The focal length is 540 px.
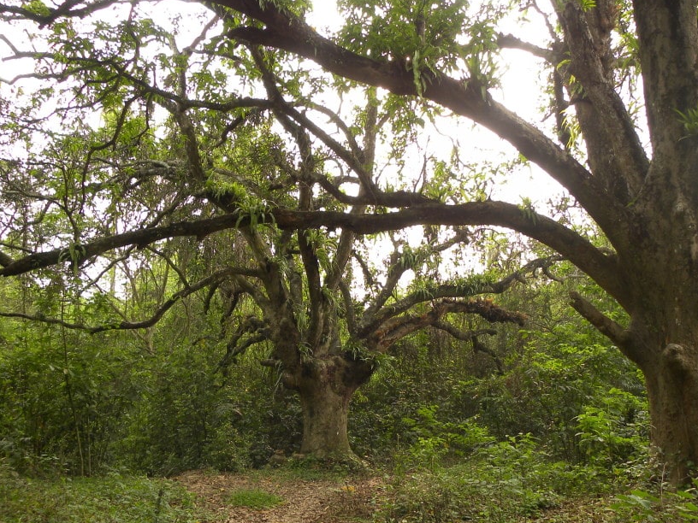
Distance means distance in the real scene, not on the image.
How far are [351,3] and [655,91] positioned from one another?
376 cm

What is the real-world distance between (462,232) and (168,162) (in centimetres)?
551

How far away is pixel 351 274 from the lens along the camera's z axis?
44.1ft

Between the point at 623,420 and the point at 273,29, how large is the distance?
720cm

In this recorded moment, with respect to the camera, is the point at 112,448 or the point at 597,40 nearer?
the point at 597,40

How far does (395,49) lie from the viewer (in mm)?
6276

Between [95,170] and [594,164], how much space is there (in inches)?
320

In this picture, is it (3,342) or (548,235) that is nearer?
(548,235)

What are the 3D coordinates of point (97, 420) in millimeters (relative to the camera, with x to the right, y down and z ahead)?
(-3833, 2428, 8168)

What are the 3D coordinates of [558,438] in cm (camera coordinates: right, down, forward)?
(366, 309, 921)

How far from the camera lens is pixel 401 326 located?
480 inches

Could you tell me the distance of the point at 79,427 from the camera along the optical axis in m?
7.97

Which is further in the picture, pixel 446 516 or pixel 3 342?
pixel 3 342

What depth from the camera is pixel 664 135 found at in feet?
19.1

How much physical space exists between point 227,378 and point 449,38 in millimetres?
8592

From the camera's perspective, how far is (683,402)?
17.0 ft

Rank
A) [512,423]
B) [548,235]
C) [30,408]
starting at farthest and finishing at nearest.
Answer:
[512,423], [30,408], [548,235]

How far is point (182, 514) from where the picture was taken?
5890mm

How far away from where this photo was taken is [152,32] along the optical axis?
782 cm

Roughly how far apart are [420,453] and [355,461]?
3124 millimetres

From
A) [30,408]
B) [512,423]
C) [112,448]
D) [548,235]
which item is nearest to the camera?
[548,235]

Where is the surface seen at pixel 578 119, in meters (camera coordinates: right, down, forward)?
(2.91, -1.80, 6.82)

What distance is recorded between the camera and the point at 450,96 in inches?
249
